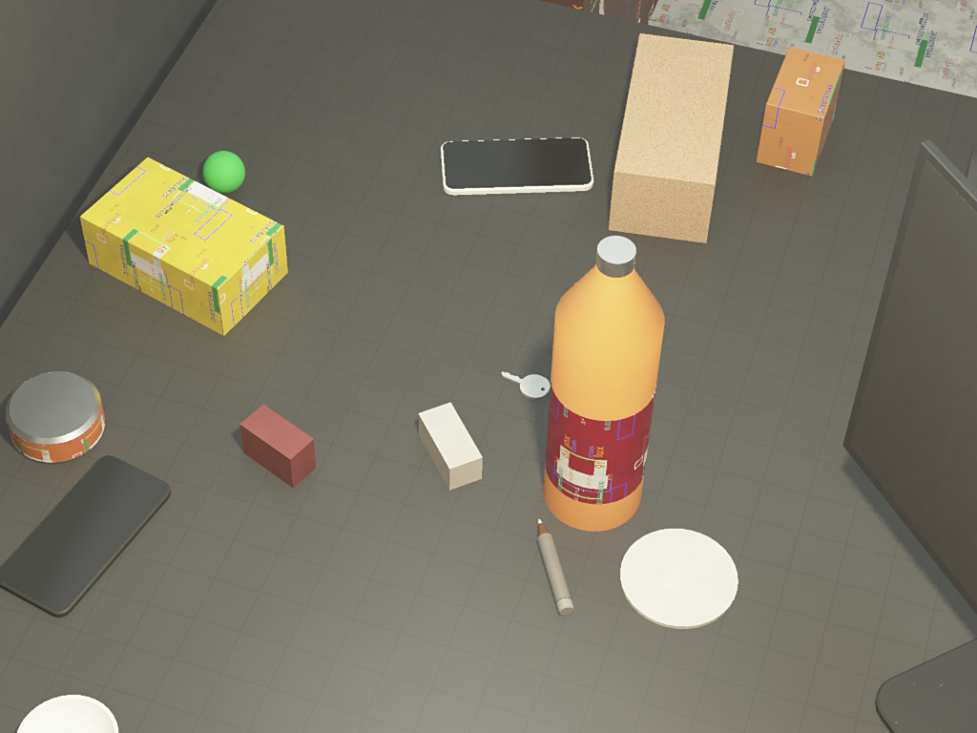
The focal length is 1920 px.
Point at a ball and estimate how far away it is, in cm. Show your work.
Position in the image: (223, 172)
Edge pixels: (208, 157), (237, 186)
Size in the image = √((237 − 208)² + (186 − 157)²) = 41 px
True size ≈ 4.1 cm
Distance from the camera = focal length × true size ÷ size in the image = 1920 × 4.1 ÷ 41 = 192.0 cm
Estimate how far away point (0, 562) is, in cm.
165.8
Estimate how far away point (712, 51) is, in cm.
198.9
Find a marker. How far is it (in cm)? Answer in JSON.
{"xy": [554, 571], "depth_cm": 164.7}
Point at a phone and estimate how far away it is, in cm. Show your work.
Position in the image: (83, 535)
Edge pixels: (25, 601), (140, 469)
Size in the image = √((140 − 25)² + (601 − 469)²) = 175 px
True size ≈ 16.0 cm
Distance from the camera = focal length × true size ÷ size in the image = 1920 × 16.0 ÷ 175 = 175.5 cm
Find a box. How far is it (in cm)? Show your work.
Position in the image: (185, 245)
Edge pixels: (100, 198), (270, 289)
Size in the image = √((270 − 100)² + (289 − 198)²) = 193 px
True size ≈ 18.5 cm
Distance from the camera = focal length × true size ÷ size in the image = 1920 × 18.5 ÷ 193 = 184.0 cm
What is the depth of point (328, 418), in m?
1.768
